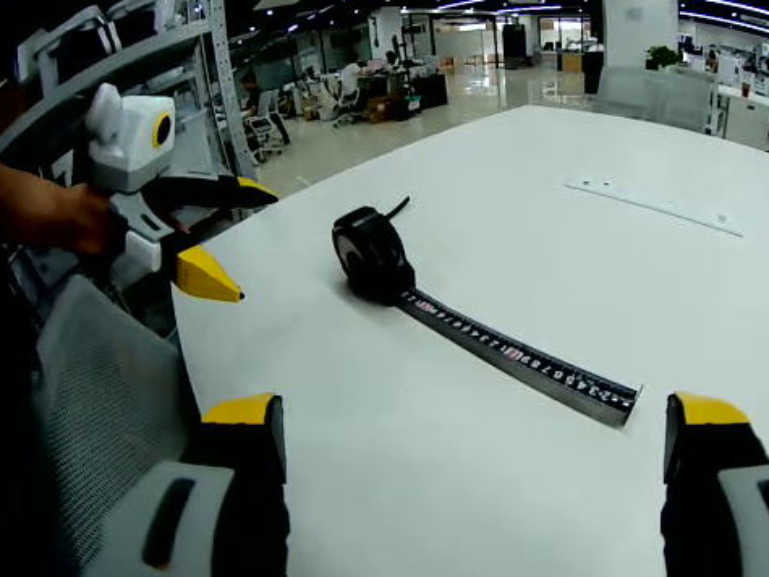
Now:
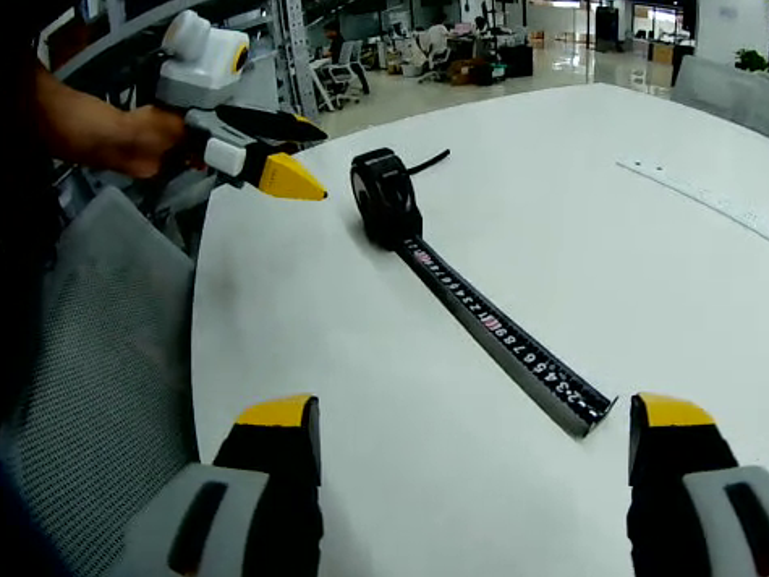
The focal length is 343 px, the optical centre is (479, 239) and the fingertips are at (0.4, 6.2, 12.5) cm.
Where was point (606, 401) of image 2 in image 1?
[632, 391]
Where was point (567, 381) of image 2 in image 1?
[596, 385]
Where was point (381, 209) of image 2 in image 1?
[374, 268]
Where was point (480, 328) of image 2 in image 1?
[505, 361]
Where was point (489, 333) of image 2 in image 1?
[515, 362]
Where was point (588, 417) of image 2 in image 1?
[623, 408]
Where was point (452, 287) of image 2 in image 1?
[465, 330]
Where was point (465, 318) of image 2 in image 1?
[488, 355]
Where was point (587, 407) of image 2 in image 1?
[619, 400]
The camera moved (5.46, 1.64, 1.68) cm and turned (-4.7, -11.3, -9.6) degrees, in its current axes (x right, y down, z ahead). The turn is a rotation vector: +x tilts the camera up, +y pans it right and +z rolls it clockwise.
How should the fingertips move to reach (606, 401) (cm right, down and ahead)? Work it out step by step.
In image 1: (632, 391)
Lens distortion: too large to triangulate
Depth ≈ 17.4 cm
Right of the camera ≈ 7.4 cm
Down from the camera ≈ 9.4 cm
Offset = (right, down, depth) − fingertips = (7.4, 9.4, 17.4) − (0.4, 6.2, 12.5) = (7.0, 3.2, 4.9) cm
Between the fingers? no
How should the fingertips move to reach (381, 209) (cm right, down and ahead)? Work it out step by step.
In image 1: (374, 268)
Lens distortion: small
With the camera's turn undone = (374, 268) rotated by (4.7, 11.3, 9.6) degrees = (444, 228)
Disparity in x = 444 − 381 = 63 px
Pixels from centre = 444 − 479 = -35 px
Depth = (focal length × move right − pixels from centre × move ahead) / disparity = (343 × 5.46 − (-35) × 1.68) / 63 = (1872.78 − (-58.8)) / 63 = 1931.58 / 63 = 30.7 cm
Right of the camera ≈ -9.0 cm
Down from the camera ≈ -2.7 cm
Offset = (right, down, depth) − fingertips = (-9.0, -2.7, 30.7) − (0.4, 6.2, 12.5) = (-9.4, -8.9, 18.2) cm
Between the fingers? no
